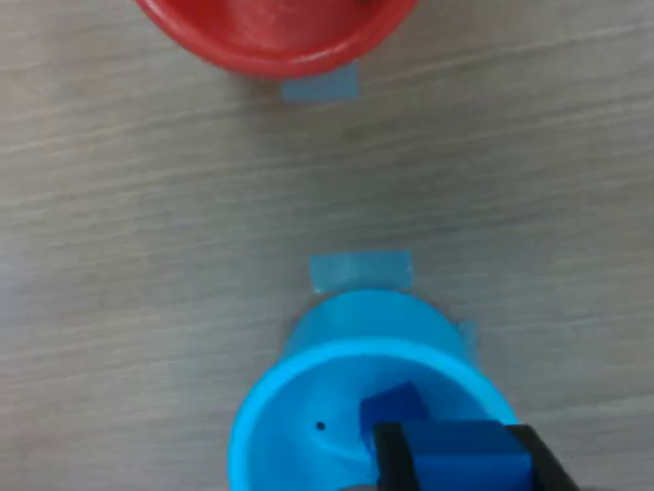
In this image, the depth of point [600, 406] is roughly 27.8 cm.
Between point [201, 21] and point [628, 455], the greater distance from the camera belongs to point [628, 455].
A string stretched from point [201, 21] to point [489, 414] would measure 15.2 cm.
From the camera, point [288, 99] is more distant than point [489, 414] by 5.2 cm.
The estimated distance from point [339, 297] to point [388, 121] is 7.6 cm.
